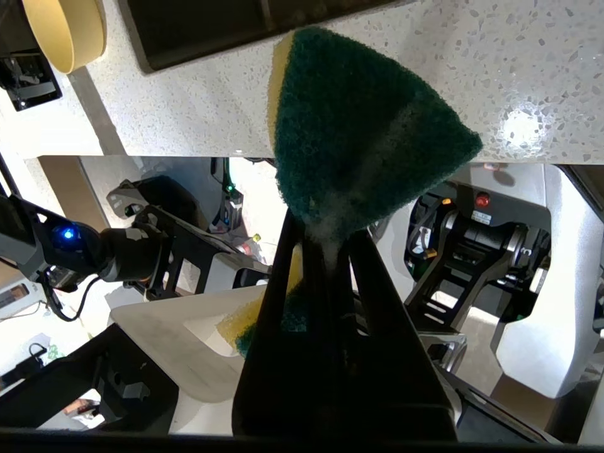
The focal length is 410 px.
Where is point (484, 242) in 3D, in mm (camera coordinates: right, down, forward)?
(434, 38, 986)

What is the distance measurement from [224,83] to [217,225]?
1767 millimetres

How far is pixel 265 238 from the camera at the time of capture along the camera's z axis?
6.497 ft

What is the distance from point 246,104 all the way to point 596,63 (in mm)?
262

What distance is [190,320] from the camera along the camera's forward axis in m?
0.358

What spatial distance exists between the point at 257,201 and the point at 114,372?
5.373 ft

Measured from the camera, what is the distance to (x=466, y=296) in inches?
35.85

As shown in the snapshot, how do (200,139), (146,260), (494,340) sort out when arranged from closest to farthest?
(200,139)
(146,260)
(494,340)

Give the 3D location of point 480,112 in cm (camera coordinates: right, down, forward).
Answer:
(10.4, -6.7, 24.3)

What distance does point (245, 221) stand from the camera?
6.631 ft

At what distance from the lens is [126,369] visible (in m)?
0.287

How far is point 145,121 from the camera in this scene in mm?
510

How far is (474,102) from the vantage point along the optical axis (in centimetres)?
24.3

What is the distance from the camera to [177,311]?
14.38 inches

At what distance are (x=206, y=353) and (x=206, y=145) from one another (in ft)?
0.757

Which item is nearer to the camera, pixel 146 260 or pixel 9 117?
pixel 146 260

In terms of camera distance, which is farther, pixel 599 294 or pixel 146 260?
pixel 599 294

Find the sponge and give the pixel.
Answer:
[357,133]
